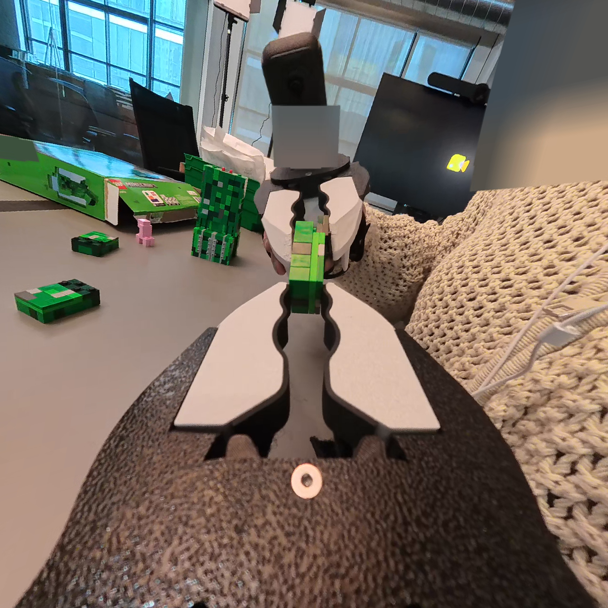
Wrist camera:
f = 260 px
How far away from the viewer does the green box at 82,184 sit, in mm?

437 mm

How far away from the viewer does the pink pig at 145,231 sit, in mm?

415 mm

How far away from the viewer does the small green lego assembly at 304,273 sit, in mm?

122 mm

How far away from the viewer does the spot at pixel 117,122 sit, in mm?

3141 mm

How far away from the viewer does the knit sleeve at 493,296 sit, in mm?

154 mm

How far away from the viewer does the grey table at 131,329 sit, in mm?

247 mm

